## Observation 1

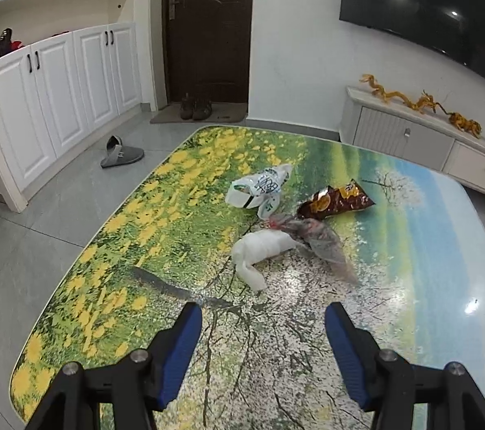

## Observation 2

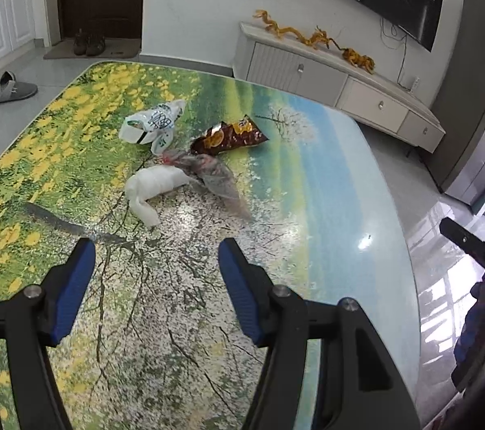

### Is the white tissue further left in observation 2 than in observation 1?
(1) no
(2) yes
2

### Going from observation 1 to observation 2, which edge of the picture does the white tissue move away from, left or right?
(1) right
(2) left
1

